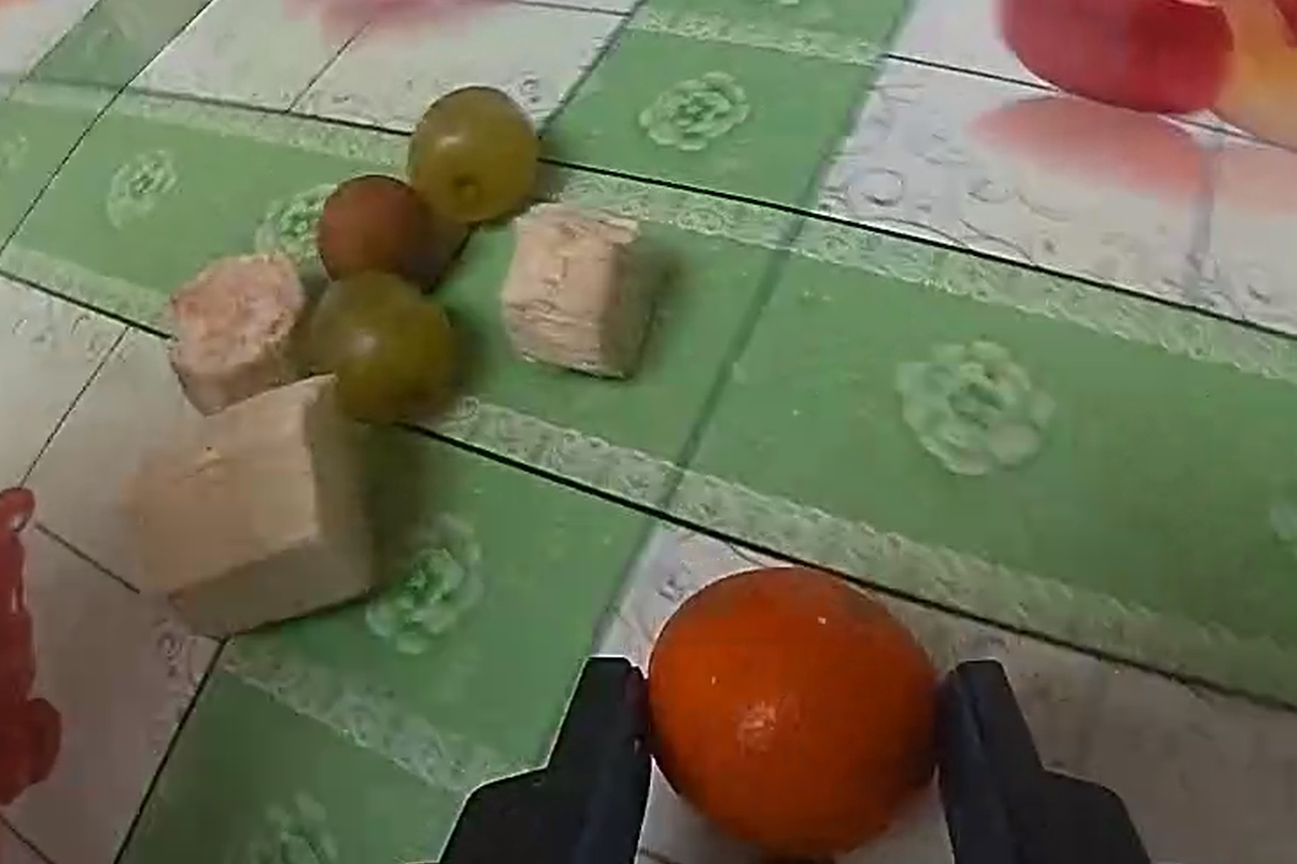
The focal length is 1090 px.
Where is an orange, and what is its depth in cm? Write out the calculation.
Pixel: (794, 702)
Opposite edges: (675, 612), (903, 802)
Apparent size = √((903 - 675)² + (802 - 612)²) = 297 px
Actual size ≈ 3.2 cm
Distance = focal length · actual size / apparent size = 1090 · 3.2 / 297 = 11.7 cm
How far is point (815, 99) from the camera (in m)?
0.204
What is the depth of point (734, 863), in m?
0.131
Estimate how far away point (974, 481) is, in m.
0.156
